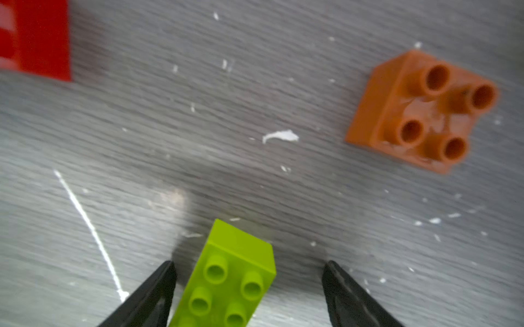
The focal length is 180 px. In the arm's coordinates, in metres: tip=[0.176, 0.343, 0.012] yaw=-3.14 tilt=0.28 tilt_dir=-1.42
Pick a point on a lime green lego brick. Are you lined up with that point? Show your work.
Lime green lego brick: pixel (229, 283)
Going straight down, the gripper lands at: (253, 269)
Gap right in the image: about -0.010 m
Gap up in the image: about 0.008 m (as if seen from straight overhead; perspective puts the point's pixel below the landing spot)
Image right, in the arm's axes = (cos(yaw), sin(yaw)) = (cos(-3.14), sin(-3.14)) = (-1.000, -0.002)
Image up, in the arm's axes = (-sin(yaw), cos(yaw)) = (0.002, -1.000)
Move = gap right * image right + gap up * image up = -0.010 * (-1.000, -0.002) + 0.008 * (0.002, -1.000) = (0.010, -0.008) m
New position = tip + move = (0.176, 0.343) + (0.010, -0.008) = (0.186, 0.335) m
Length of the move = sqrt(0.010^2 + (-0.008)^2) = 0.013 m
Lined up (within 0.02 m)? 0.013 < 0.02, so yes
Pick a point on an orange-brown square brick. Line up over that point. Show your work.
Orange-brown square brick: pixel (420, 113)
Going straight down, the gripper lands at: (253, 269)
Gap right in the image: about 0.055 m
Gap up in the image: about 0.072 m
Image right, in the arm's axes = (cos(yaw), sin(yaw)) = (cos(-3.14), sin(-3.14)) = (-1.000, -0.002)
Image up, in the arm's axes = (-sin(yaw), cos(yaw)) = (0.002, -1.000)
Move = gap right * image right + gap up * image up = 0.055 * (-1.000, -0.002) + 0.072 * (0.002, -1.000) = (-0.055, -0.072) m
New position = tip + move = (0.176, 0.343) + (-0.055, -0.072) = (0.121, 0.271) m
Length of the move = sqrt((-0.055)^2 + (-0.072)^2) = 0.091 m
Lined up before the move (within 0.02 m)? 0.091 >= 0.02, so no
